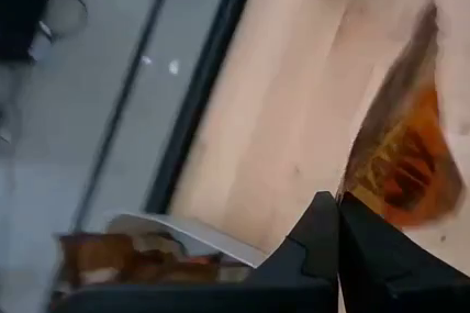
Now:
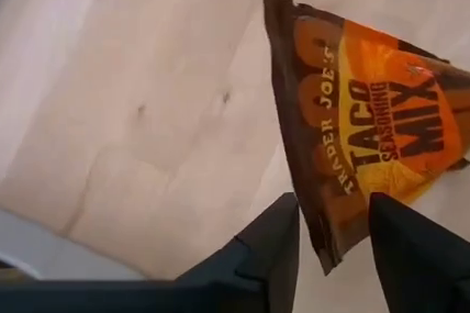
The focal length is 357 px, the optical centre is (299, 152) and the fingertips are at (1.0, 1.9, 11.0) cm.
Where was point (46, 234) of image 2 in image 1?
[249, 247]
